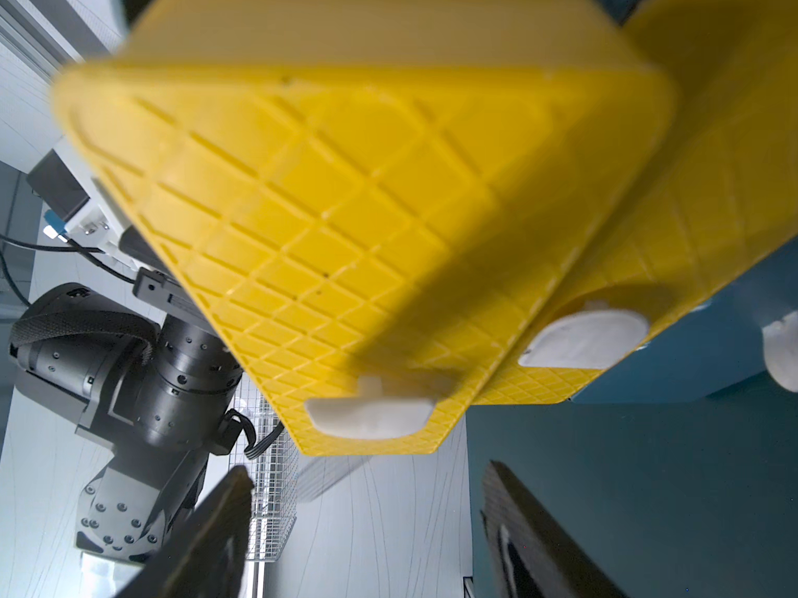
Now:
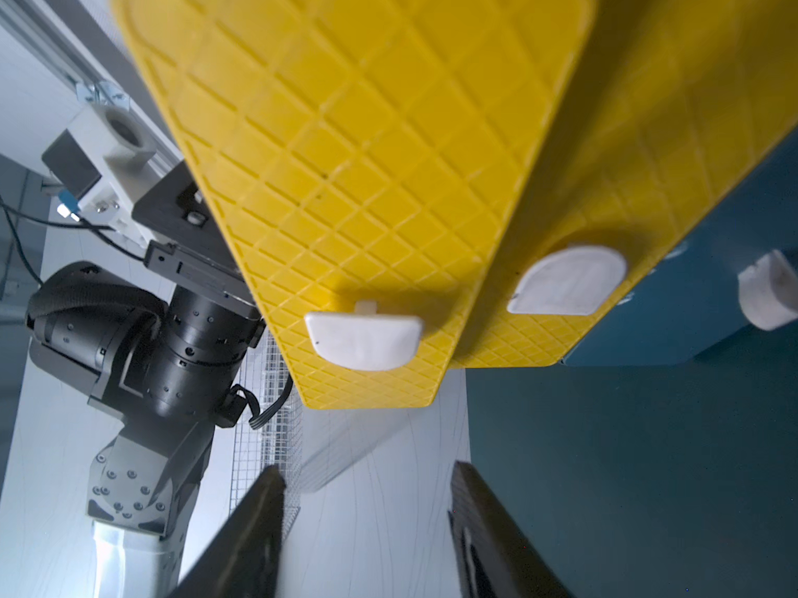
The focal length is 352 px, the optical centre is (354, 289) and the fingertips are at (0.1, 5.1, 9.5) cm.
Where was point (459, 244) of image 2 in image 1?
[477, 332]
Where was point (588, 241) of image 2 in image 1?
[607, 300]
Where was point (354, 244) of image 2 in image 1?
[358, 332]
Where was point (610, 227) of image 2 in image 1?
[632, 285]
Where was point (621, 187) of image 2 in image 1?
[648, 253]
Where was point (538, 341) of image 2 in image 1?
[546, 383]
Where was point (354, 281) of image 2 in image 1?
[357, 360]
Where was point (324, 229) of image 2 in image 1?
[324, 319]
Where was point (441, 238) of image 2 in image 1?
[458, 327]
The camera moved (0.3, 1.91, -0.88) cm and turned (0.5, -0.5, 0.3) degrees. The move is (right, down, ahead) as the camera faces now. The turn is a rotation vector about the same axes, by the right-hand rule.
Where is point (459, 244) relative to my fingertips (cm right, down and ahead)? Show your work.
Match in image 1: (477, 332)
Lens distortion: small
Corrected for the turn = (477, 332) rotated by (-0.5, 0.5, -0.3) degrees = (481, 335)
Disparity in y = 335 − 244 = 91 px
Pixels from centre = 335 − 289 = 46 px
Depth = (focal length × move down − pixels from centre × move ahead) / disparity = (352 × 1.91 − 46 × (-0.88)) / 91 = (672.32 − (-40.48)) / 91 = 712.8 / 91 = 7.8 cm
Right of the camera = (x − centre x) × depth / focal length = (459 − 354) × 7.8 / 352 = 2.3 cm
Down from the camera = (y − centre y) × depth / focal length = (244 − 289) × 7.8 / 352 = -1.0 cm
Offset = (right, down, depth) − fingertips = (2.3, -1.0, 7.8) − (0.1, 5.1, 9.5) = (2.2, -6.1, -1.7) cm
If I closed now, would that point be between the fingertips? no
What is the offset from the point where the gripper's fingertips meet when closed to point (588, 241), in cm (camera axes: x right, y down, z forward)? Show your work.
Match in image 1: (607, 300)
Lens distortion: small
Corrected for the turn = (607, 300) rotated by (-0.5, 0.5, -0.3) degrees = (612, 302)
Disparity in y = 302 − 241 = 61 px
Pixels from centre = 302 − 289 = 13 px
Depth = (focal length × move down − pixels from centre × move ahead) / disparity = (352 × 1.91 − 13 × (-0.88)) / 61 = (672.32 − (-11.44)) / 61 = 683.76 / 61 = 11.2 cm
Right of the camera = (x − centre x) × depth / focal length = (588 − 354) × 11.2 / 352 = 7.4 cm
Down from the camera = (y − centre y) × depth / focal length = (241 − 289) × 11.2 / 352 = -1.5 cm
Offset = (right, down, depth) − fingertips = (7.4, -1.5, 11.2) − (0.1, 5.1, 9.5) = (7.3, -6.6, 1.7) cm
If I closed now, would that point be between the fingertips? no
